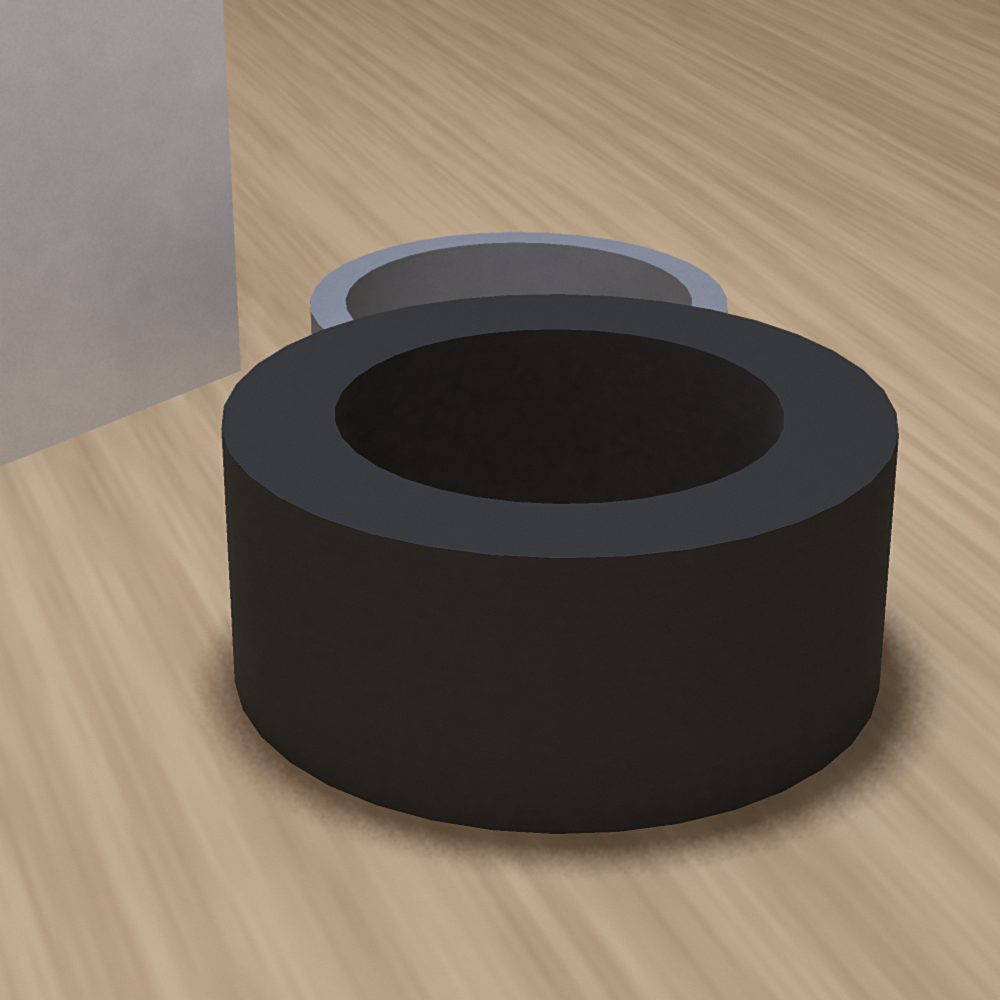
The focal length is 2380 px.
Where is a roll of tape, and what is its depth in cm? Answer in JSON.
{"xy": [558, 605], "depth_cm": 35.4}
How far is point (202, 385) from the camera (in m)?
0.539
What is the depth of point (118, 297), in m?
0.511
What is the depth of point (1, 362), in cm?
49.1
